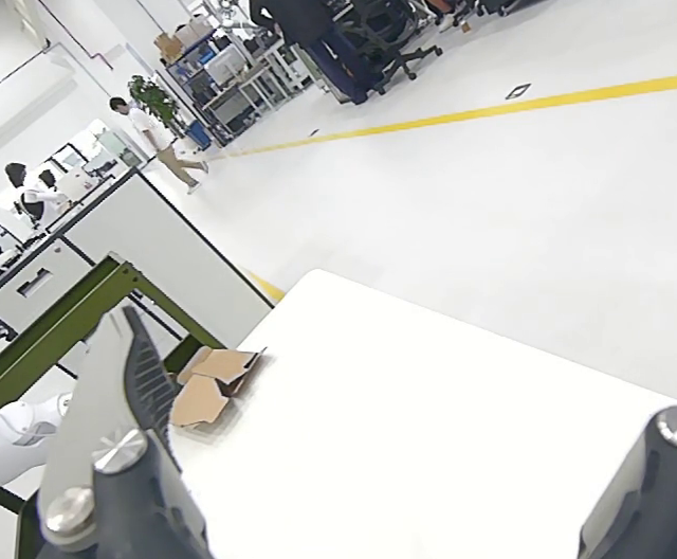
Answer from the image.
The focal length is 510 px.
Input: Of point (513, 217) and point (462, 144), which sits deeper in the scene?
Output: Point (462, 144) is further.
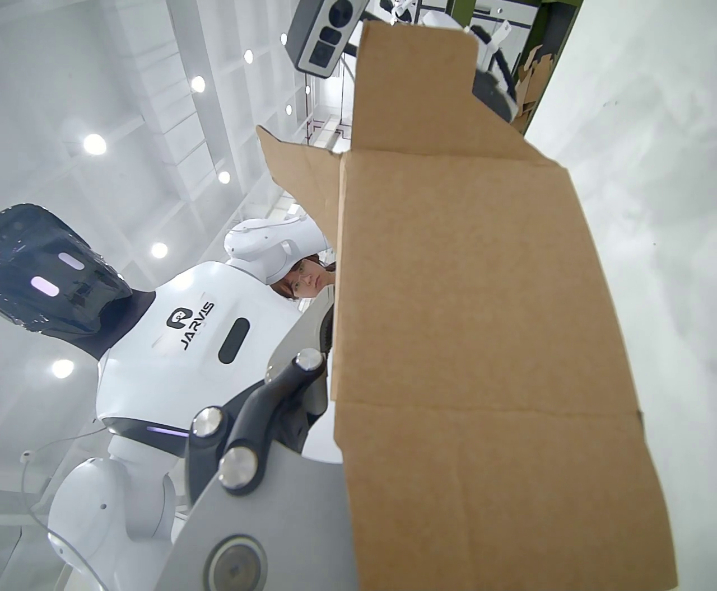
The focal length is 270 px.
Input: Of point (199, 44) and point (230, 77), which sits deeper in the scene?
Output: Point (230, 77) is further.
